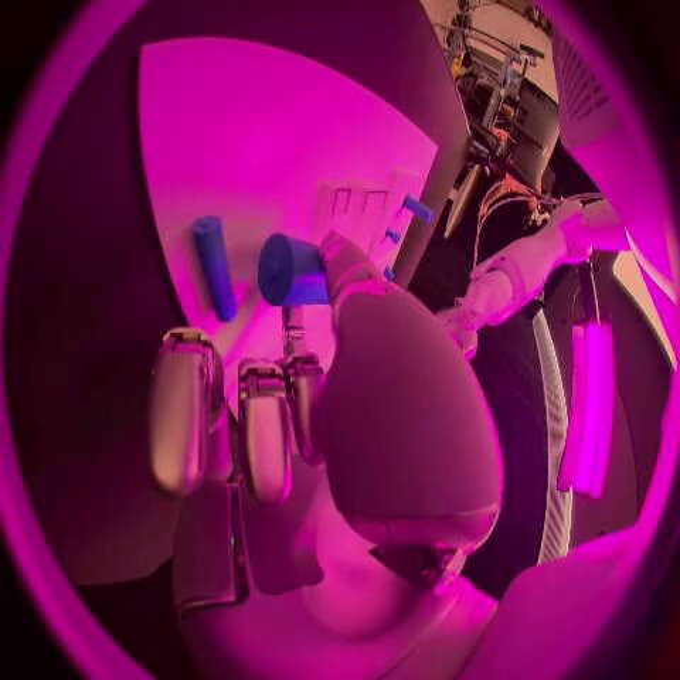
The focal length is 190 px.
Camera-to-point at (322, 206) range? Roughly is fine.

133 mm

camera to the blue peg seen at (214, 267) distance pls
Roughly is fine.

78 mm

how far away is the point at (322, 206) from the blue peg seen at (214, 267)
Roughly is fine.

91 mm

